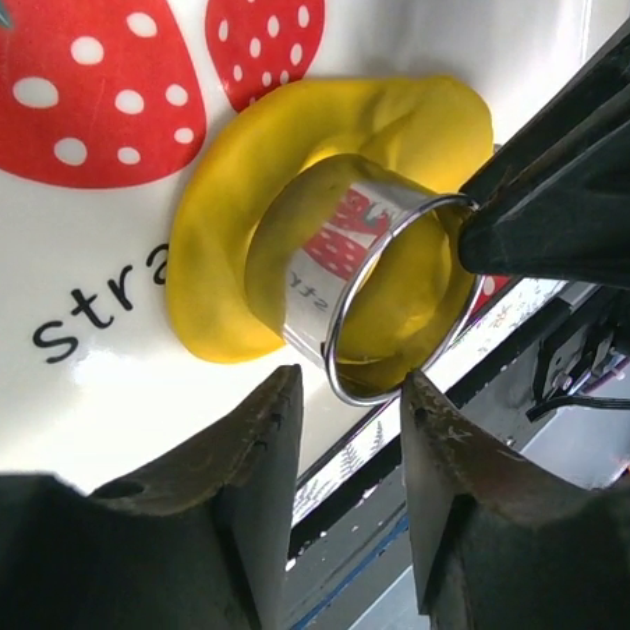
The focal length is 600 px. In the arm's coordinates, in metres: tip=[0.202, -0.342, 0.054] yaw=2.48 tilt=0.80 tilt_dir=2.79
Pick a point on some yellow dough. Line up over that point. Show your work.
Yellow dough: at (407, 121)
Where the gripper would land: (346, 377)
Error right in the image ≈ 0.056 m
Error up in the image ≈ 0.041 m
Image right, in the arm's axes = (cos(yaw), sin(yaw)) = (cos(2.48), sin(2.48)) = (-0.789, 0.614)
Image up, in the arm's axes = (-sin(yaw), cos(yaw)) = (-0.614, -0.789)
Move = error right × image right + error up × image up = 0.056 × (-0.789, 0.614) + 0.041 × (-0.614, -0.789) = (-0.069, 0.002) m
New position = tip + move = (0.202, -0.342) + (-0.069, 0.002) = (0.133, -0.340) m
Distance to move = √((-0.069)² + 0.002²) = 0.069 m
Lined up before the move (within 0.02 m)? 0.069 ≥ 0.02, so no
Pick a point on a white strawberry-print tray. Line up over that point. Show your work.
White strawberry-print tray: at (2, 96)
Where the gripper would land: (346, 377)
Error right in the image ≈ -0.045 m
Error up in the image ≈ 0.070 m
Image right, in the arm's axes = (cos(yaw), sin(yaw)) = (cos(2.48), sin(2.48)) = (-0.789, 0.614)
Image up, in the arm's axes = (-sin(yaw), cos(yaw)) = (-0.614, -0.789)
Move = error right × image right + error up × image up = -0.045 × (-0.789, 0.614) + 0.070 × (-0.614, -0.789) = (-0.007, -0.083) m
New position = tip + move = (0.202, -0.342) + (-0.007, -0.083) = (0.195, -0.425) m
Distance to move = √((-0.007)² + (-0.083)²) = 0.083 m
Lined up before the move (within 0.02 m)? 0.083 ≥ 0.02, so no
